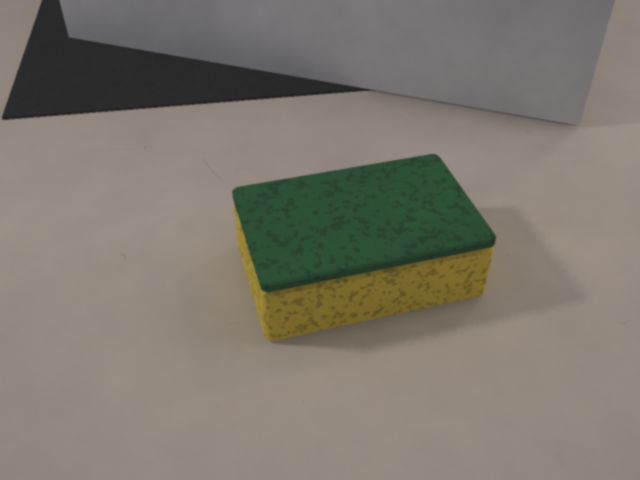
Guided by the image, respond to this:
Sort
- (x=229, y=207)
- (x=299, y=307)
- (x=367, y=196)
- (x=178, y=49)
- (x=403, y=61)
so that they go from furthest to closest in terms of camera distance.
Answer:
(x=178, y=49) > (x=403, y=61) > (x=229, y=207) > (x=367, y=196) > (x=299, y=307)

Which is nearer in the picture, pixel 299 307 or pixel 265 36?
pixel 299 307

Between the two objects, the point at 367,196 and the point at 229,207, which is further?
the point at 229,207

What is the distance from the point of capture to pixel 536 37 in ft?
1.457

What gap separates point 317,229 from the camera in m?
0.335

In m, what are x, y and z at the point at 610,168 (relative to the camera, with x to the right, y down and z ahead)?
(0.181, -0.045, 0.439)

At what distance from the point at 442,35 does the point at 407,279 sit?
0.679ft

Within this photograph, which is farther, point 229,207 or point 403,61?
point 403,61

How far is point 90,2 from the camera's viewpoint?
54.3 centimetres

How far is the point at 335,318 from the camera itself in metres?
0.335

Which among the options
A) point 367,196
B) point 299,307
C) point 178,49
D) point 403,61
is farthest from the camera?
point 178,49

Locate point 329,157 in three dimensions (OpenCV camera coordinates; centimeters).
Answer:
(0.6, -5.2, 44.8)

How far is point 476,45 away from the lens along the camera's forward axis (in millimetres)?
461

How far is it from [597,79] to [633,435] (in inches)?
12.27

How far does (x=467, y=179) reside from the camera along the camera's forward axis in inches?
16.95

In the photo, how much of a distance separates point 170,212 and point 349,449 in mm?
183

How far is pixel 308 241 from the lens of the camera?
328 millimetres

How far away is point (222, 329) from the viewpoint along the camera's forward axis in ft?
1.118

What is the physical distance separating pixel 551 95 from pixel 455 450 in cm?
27.0

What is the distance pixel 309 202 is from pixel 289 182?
20mm

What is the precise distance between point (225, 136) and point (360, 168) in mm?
130

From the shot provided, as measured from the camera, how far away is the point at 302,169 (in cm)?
43.9

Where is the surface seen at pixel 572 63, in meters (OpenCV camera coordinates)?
(0.160, -0.112, 0.447)
